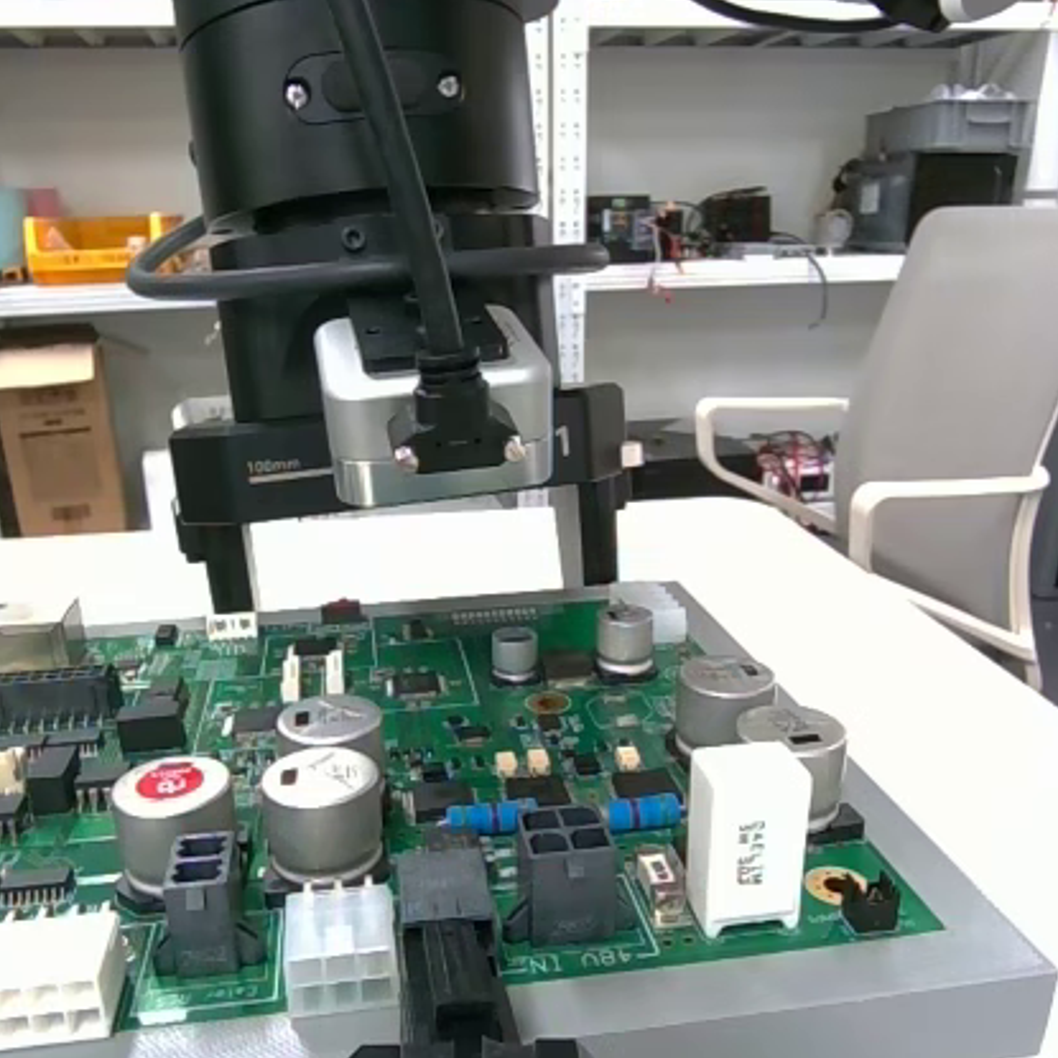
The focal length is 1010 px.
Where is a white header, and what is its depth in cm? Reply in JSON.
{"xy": [340, 949], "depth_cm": 13.7}
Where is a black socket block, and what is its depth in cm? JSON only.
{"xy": [567, 868], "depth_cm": 14.8}
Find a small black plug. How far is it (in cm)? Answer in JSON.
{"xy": [447, 931], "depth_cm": 13.3}
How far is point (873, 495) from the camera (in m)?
1.102
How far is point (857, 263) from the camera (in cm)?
257.1
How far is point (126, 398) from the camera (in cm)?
257.5
